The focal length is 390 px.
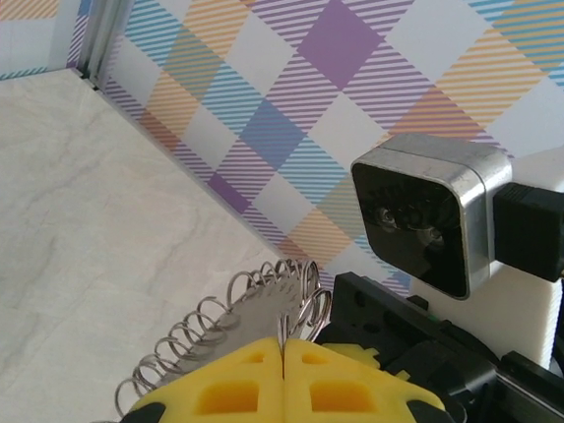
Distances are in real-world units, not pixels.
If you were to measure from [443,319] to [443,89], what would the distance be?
436 mm

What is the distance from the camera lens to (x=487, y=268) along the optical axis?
0.11m

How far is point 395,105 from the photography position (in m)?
0.54

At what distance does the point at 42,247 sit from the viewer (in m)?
0.44

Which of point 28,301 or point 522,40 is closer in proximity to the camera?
point 28,301

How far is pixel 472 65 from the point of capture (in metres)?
0.48

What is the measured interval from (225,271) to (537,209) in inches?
19.59

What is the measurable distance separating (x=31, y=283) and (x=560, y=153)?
46.6 centimetres

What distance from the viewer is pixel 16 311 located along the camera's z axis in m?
0.38

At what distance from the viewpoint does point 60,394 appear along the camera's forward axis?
0.36m

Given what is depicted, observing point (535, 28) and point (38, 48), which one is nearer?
point (535, 28)

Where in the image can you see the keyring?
[198,334]

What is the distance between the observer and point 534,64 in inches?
17.74

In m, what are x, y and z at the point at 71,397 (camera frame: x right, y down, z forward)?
(-0.201, 0.178, 0.364)

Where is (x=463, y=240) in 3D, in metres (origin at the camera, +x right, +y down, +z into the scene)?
(0.049, 0.008, 0.104)

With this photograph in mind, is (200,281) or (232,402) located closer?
(232,402)

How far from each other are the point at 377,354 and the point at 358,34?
48.4 cm

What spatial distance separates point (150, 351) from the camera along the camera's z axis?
0.43 metres
